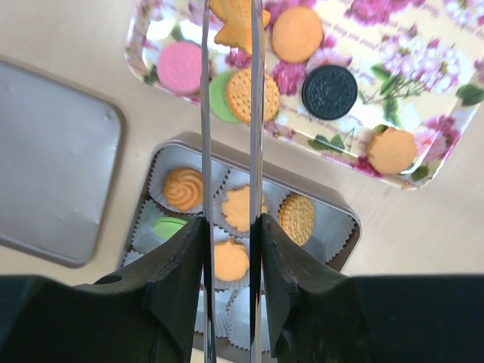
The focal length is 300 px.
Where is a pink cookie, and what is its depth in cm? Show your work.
Position in the image: (178, 67)
Endpoints: (179, 41), (179, 94)
Apparent span = 94 - 41 = 53 px
Physical span ≈ 4.4 cm
Depth = focal length · physical span / apparent span = 300 · 4.4 / 53 = 24.9 cm
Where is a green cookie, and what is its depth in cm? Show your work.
Position in the image: (219, 106)
Endpoints: (219, 74), (226, 122)
Apparent span = √((226 - 219)² + (122 - 74)²) = 49 px
Physical span ≈ 4.1 cm
Depth = focal length · physical span / apparent span = 300 · 4.1 / 49 = 25.1 cm
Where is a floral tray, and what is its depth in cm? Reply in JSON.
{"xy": [412, 53], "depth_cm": 25.2}
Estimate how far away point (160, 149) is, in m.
0.24
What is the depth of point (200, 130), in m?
0.28
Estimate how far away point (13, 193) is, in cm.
30.7
